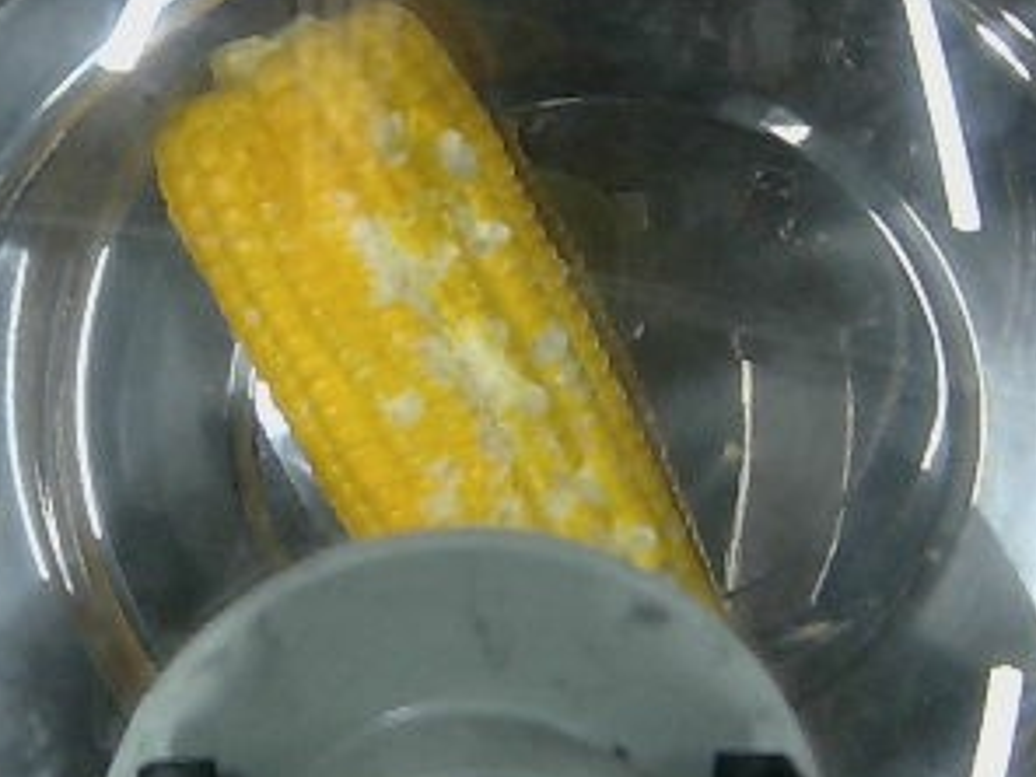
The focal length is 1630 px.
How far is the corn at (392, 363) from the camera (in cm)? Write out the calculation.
Actual size ≈ 4.9 cm
Edges: (287, 419), (570, 272)
Size in pixels = √((570 - 287)² + (419 - 272)²) = 319 px
Distance from the camera = focal length × actual size / size in pixels = 1630 × 4.9 / 319 = 25.0 cm
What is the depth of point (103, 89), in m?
0.23
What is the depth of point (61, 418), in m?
0.25
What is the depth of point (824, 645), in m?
0.28
